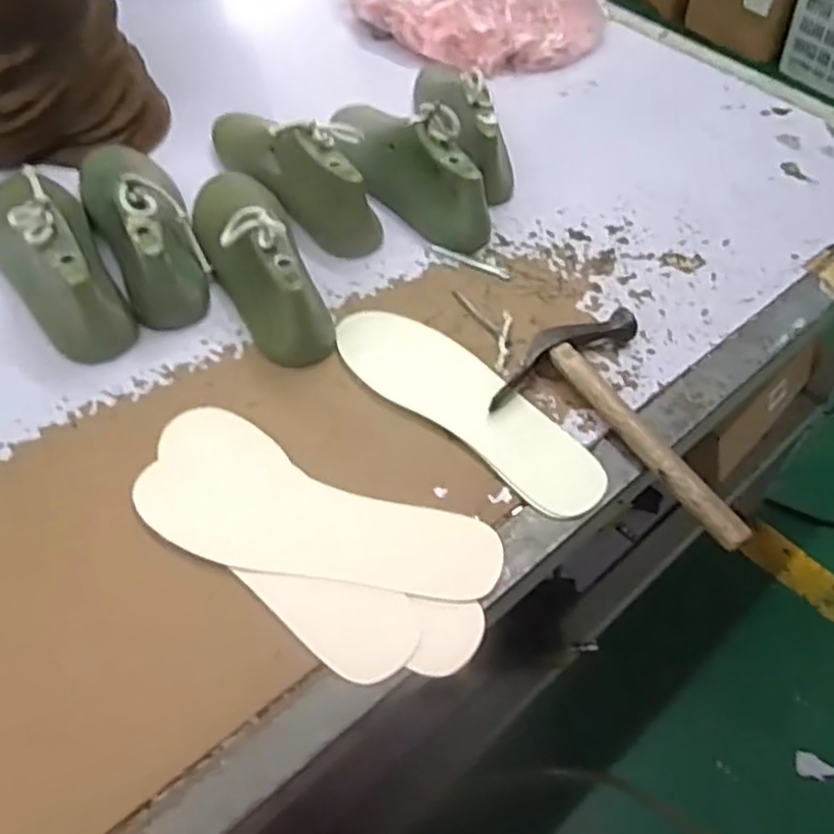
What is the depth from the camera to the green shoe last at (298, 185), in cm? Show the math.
Opposite edges: (223, 115), (380, 246)
True size across the view ≈ 20.4 cm
Size in pixels = √((380 − 223)² + (246 − 115)²) = 204 px
Focal length ≈ 740 px
Depth = focal length × true size ÷ size in pixels = 740 × 20.4 ÷ 204 = 74.0 cm
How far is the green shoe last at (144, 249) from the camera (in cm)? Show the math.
Opposite edges: (105, 146), (190, 326)
True size across the view ≈ 18.0 cm
Size in pixels = √((190 − 105)² + (326 − 146)²) = 199 px
Depth = focal length × true size ÷ size in pixels = 740 × 18.0 ÷ 199 = 66.9 cm
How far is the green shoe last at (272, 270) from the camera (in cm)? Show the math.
Opposite edges: (218, 174), (306, 367)
True size across the view ≈ 18.6 cm
Size in pixels = √((306 − 218)² + (367 − 174)²) = 212 px
Depth = focal length × true size ÷ size in pixels = 740 × 18.6 ÷ 212 = 64.9 cm
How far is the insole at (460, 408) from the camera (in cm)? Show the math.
Opposite edges: (344, 316), (599, 503)
True size across the view ≈ 25.6 cm
Size in pixels = √((599 − 344)² + (503 − 316)²) = 316 px
Depth = focal length × true size ÷ size in pixels = 740 × 25.6 ÷ 316 = 59.9 cm
